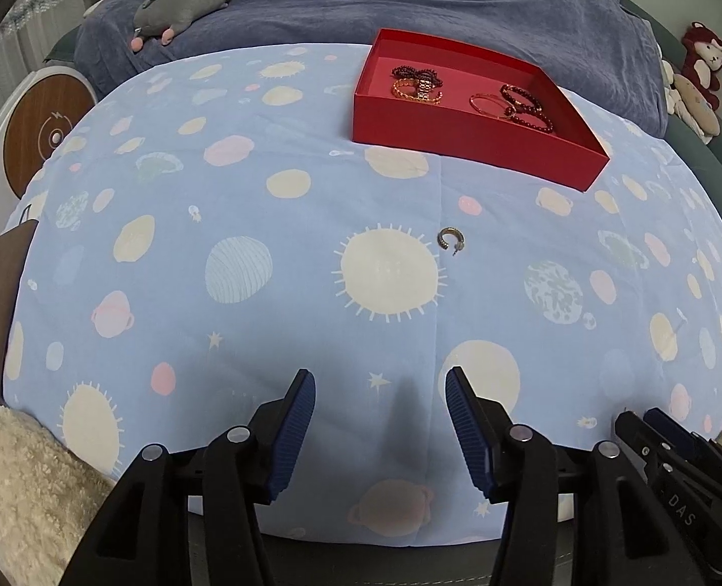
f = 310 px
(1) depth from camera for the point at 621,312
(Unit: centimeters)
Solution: Around 18.4 centimeters
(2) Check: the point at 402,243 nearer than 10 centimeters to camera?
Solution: No
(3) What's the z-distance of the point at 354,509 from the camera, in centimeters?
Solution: Around 12.7 centimeters
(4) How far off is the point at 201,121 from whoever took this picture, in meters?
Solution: Around 0.267 meters
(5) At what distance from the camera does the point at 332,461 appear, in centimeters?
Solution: Around 13.8 centimeters
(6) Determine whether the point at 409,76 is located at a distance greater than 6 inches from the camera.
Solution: Yes
